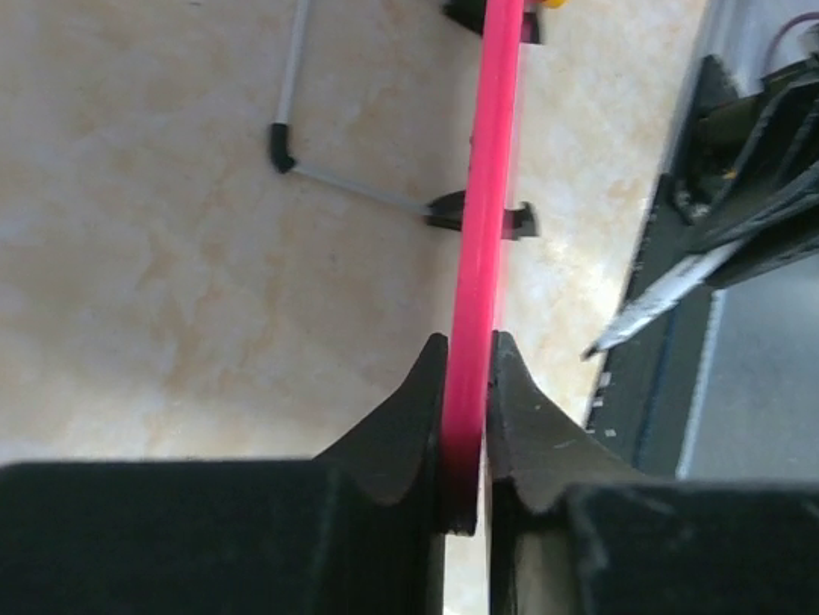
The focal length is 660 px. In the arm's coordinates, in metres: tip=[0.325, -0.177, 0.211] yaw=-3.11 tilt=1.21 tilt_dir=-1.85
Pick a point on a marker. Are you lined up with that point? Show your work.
Marker: at (691, 271)
Spot straight below the gripper: (199, 381)
Error right in the image ≈ 0.116 m
Error up in the image ≈ 0.037 m
Image right, in the arm's axes = (cos(yaw), sin(yaw)) = (cos(-3.11), sin(-3.11)) = (-1.000, -0.032)
Image up, in the arm's axes = (-sin(yaw), cos(yaw)) = (0.032, -1.000)
Move = error right × image right + error up × image up = 0.116 × (-1.000, -0.032) + 0.037 × (0.032, -1.000) = (-0.115, -0.041) m
Goal = tip + move = (0.325, -0.177) + (-0.115, -0.041) = (0.210, -0.218) m
Length of the move = √((-0.115)² + (-0.041)²) = 0.122 m
Lined up (within 0.02 m)? 0.122 ≥ 0.02, so no
